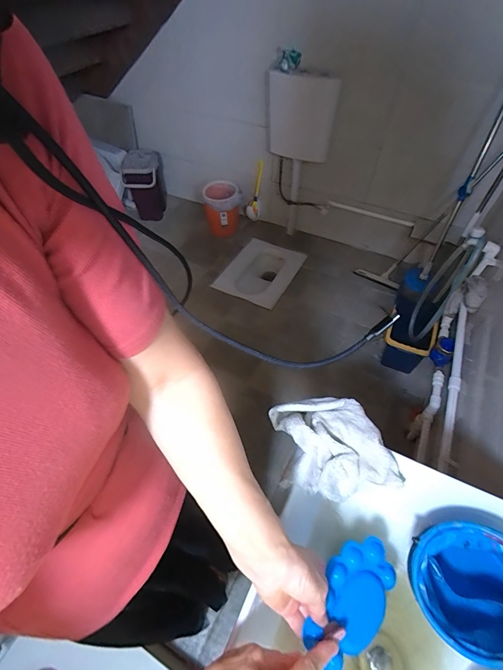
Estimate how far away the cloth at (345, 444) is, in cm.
51.9
